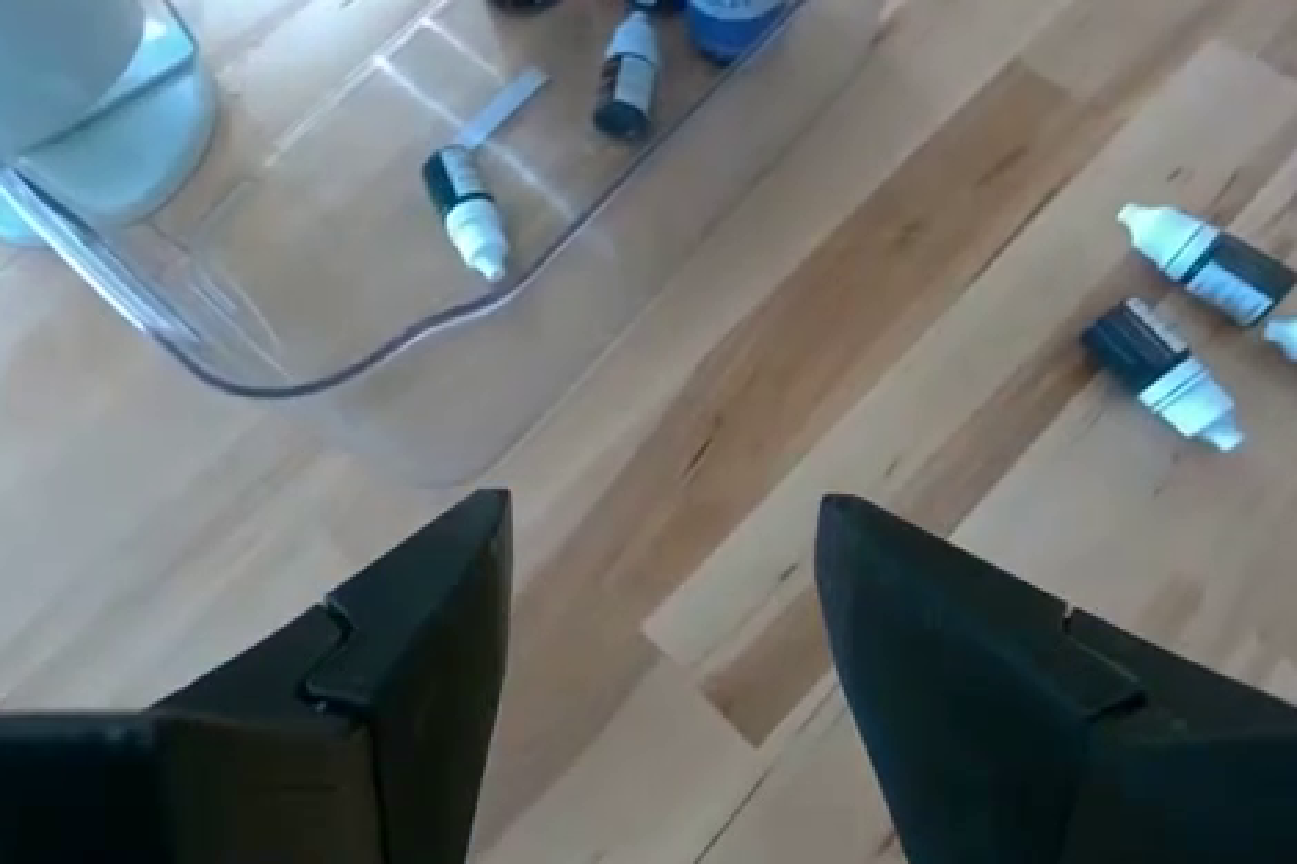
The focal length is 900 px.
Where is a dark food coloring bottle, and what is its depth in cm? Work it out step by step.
Position in the image: (1132, 343)
Edges: (1104, 315), (1235, 446)
Apparent size = sqrt((1235 - 1104)^2 + (446 - 315)^2) = 185 px
Physical size: about 5.0 cm
Distance = focal length * physical size / apparent size = 900 * 5.0 / 185 = 24.3 cm
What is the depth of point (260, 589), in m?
0.270
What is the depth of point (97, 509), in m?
0.285
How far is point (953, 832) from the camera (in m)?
0.075
